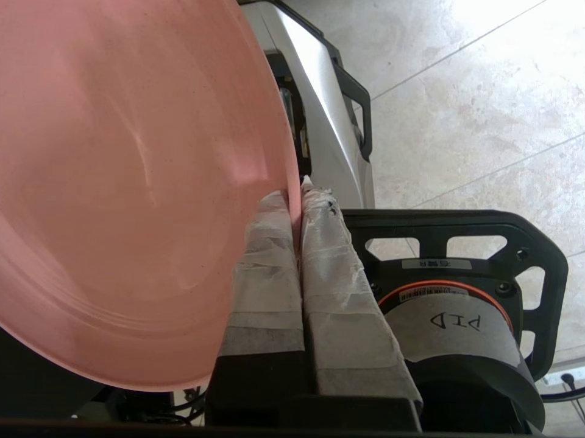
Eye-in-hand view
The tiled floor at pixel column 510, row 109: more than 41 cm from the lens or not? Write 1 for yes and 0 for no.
1

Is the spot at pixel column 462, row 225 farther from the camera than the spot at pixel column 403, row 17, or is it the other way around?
The spot at pixel column 403, row 17.

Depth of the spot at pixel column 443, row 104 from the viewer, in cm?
98.3 cm.

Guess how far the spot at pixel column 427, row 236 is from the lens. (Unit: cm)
25.7 cm.

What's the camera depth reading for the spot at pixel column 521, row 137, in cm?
99.2 cm.

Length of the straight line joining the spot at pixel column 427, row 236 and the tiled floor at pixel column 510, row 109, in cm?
87.1 cm.

